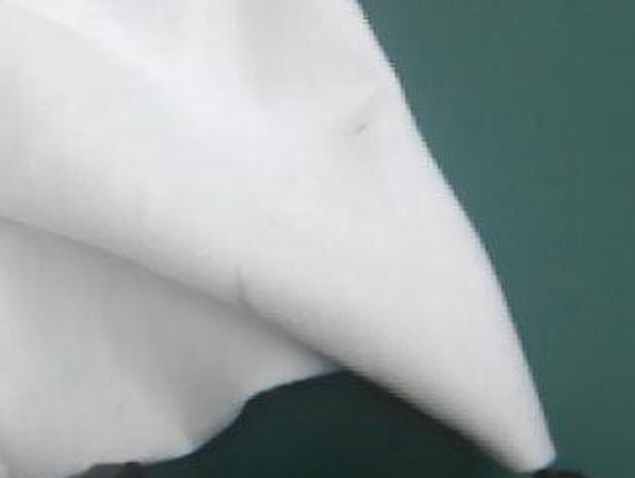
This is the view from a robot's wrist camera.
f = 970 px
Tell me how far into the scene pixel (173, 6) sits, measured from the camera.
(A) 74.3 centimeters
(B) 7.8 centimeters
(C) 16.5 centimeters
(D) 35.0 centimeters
C

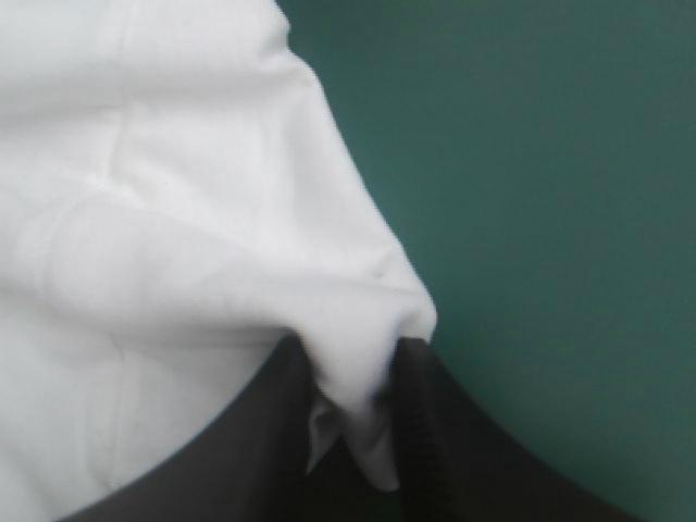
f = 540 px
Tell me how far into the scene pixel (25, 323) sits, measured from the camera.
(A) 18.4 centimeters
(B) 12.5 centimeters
B

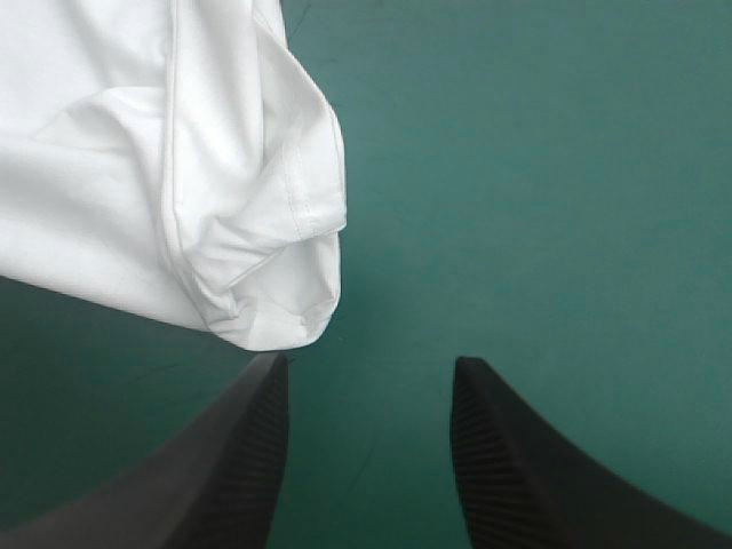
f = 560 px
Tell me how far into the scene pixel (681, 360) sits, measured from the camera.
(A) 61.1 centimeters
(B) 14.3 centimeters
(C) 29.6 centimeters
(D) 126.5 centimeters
C

